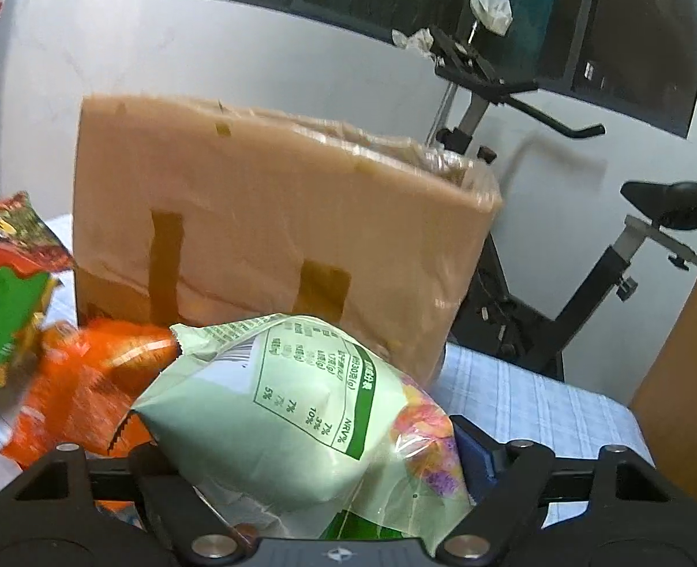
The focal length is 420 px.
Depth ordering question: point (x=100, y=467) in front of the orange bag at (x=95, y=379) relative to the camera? Yes
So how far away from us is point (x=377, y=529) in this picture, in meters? I'd estimate 0.093 m.
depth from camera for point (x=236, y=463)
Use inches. The depth is 3.2 in.
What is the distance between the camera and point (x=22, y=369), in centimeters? Its depth is about 28.6 cm.
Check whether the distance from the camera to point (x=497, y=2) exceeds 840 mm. Yes
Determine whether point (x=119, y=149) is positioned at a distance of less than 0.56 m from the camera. Yes
